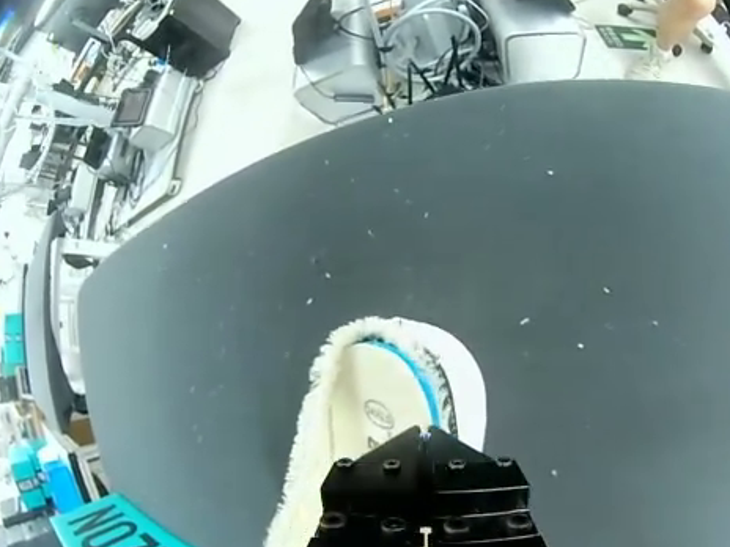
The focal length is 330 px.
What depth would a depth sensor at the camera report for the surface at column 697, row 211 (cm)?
10.8
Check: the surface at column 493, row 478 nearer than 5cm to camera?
No.
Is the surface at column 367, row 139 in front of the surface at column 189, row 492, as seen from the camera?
Yes.
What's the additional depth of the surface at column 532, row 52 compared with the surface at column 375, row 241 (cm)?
45.0
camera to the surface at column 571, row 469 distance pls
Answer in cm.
12.3
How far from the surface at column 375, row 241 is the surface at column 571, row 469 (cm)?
16.3
